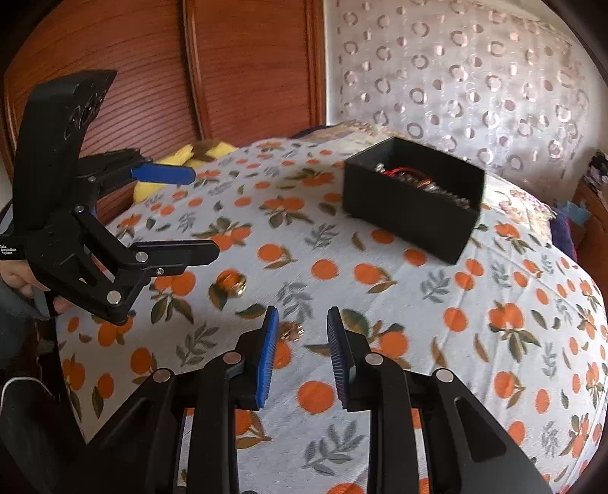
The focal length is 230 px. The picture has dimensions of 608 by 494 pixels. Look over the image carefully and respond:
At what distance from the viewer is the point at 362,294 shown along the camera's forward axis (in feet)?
0.539

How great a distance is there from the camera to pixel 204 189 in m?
0.292

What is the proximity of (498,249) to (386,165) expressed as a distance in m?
0.169

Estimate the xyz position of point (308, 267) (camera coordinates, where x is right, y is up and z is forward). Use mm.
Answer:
(5, -9, 185)

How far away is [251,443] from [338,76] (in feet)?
8.066

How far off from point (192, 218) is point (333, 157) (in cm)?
22.5

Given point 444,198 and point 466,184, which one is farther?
point 466,184

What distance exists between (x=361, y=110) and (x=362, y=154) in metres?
2.116

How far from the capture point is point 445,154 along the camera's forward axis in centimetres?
22.4

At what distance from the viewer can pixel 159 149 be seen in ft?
2.198

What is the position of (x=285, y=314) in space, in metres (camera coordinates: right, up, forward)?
(-0.012, -0.039, 0.156)

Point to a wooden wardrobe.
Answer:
[151,76]

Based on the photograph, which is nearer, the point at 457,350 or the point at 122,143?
the point at 457,350

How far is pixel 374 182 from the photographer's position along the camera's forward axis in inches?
7.41

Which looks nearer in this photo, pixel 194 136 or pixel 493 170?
pixel 194 136

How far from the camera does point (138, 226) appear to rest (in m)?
0.244

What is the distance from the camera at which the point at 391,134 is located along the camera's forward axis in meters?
1.173

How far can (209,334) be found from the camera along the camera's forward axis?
0.477 feet
